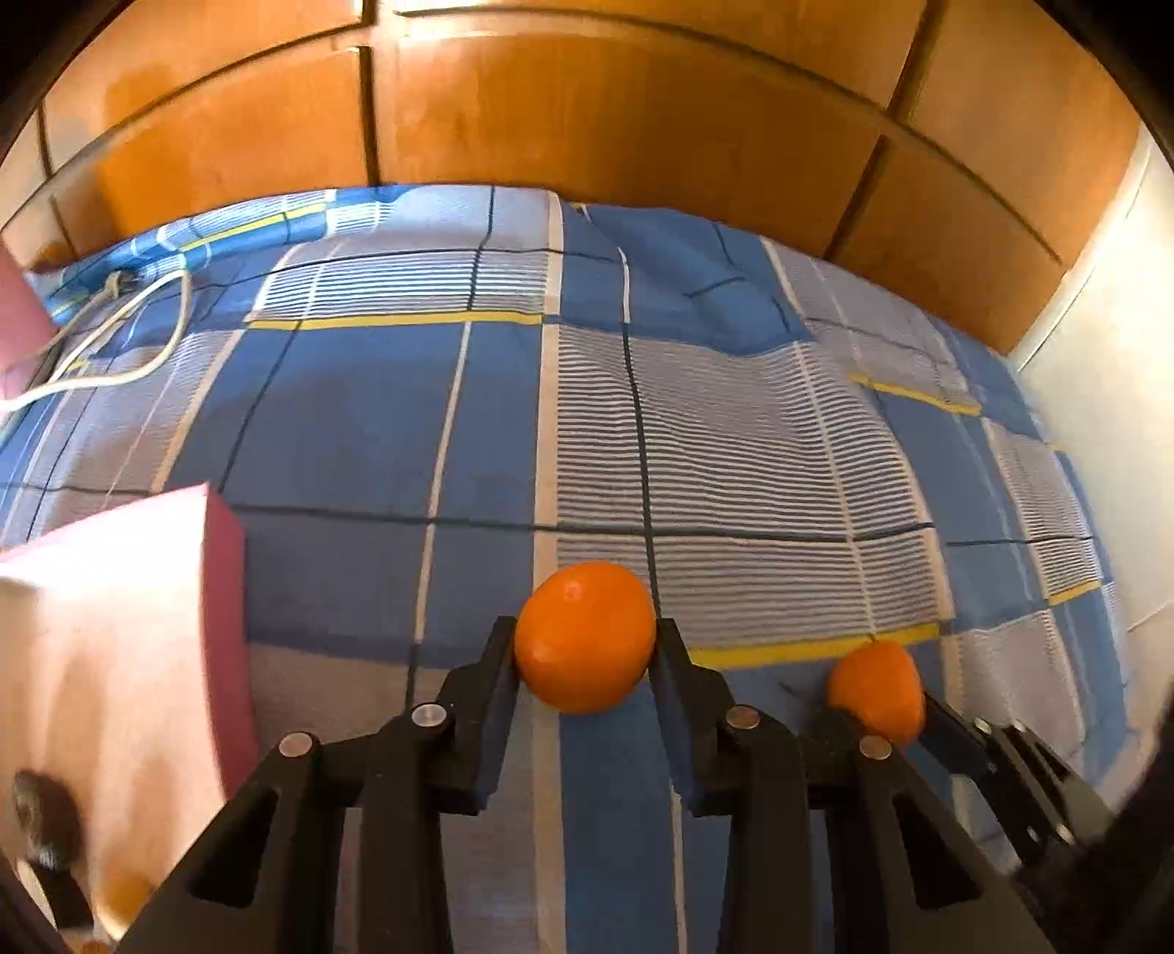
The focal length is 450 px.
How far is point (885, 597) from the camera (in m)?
0.16
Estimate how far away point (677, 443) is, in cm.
18.1
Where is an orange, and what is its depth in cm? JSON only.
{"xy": [585, 634], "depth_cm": 10.1}
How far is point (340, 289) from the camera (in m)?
0.20
